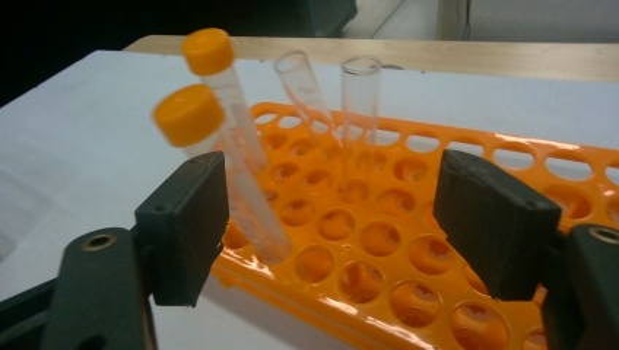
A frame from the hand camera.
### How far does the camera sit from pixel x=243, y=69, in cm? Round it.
41 centimeters.

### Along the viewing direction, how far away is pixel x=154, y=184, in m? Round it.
0.29 meters.

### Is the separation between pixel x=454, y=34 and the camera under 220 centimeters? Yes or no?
Yes.

